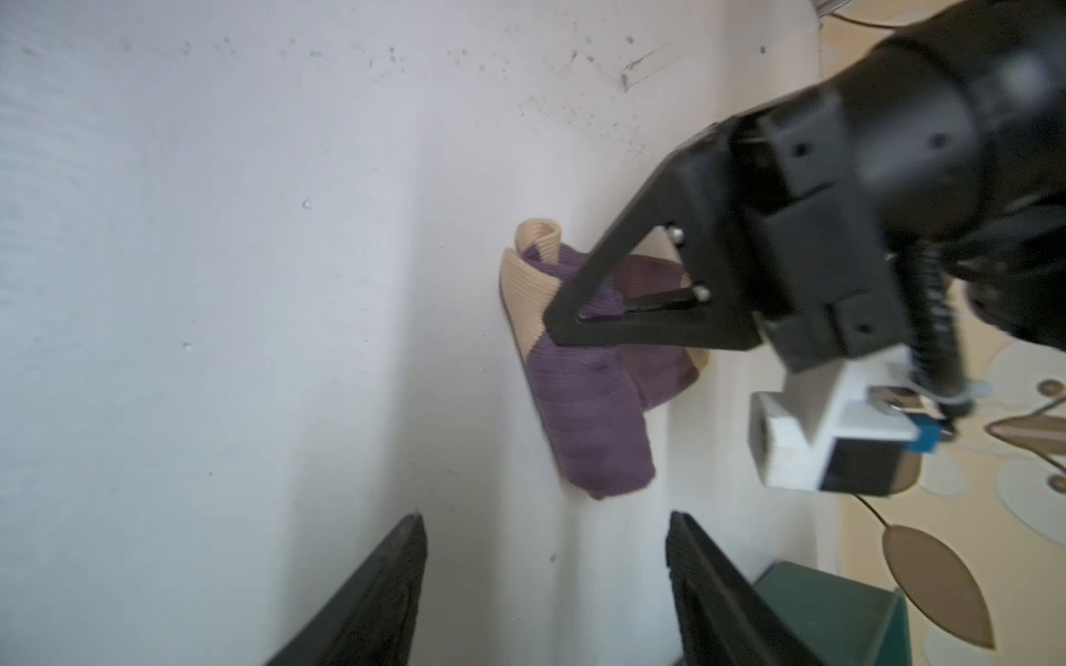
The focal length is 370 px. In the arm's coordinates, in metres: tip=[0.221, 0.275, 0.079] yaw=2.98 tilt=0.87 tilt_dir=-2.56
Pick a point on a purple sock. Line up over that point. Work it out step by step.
Purple sock: pixel (589, 415)
Spot straight below the gripper: (423, 471)
Error right in the picture ≈ 0.060 m
Error up in the picture ≈ 0.019 m
Picture right, in the arm's axes = (cos(yaw), sin(yaw)) = (cos(2.98), sin(2.98)) = (-0.987, 0.161)
Picture up, in the arm's axes = (-sin(yaw), cos(yaw)) = (-0.161, -0.987)
Move = error right × picture right + error up × picture up = 0.060 × (-0.987, 0.161) + 0.019 × (-0.161, -0.987) = (-0.062, -0.009) m
New position = tip + move = (0.221, 0.275) + (-0.062, -0.009) = (0.159, 0.266) m
Length of the move = √((-0.062)² + (-0.009)²) = 0.063 m
Lined up to begin with (within 0.02 m)? 0.063 ≥ 0.02, so no
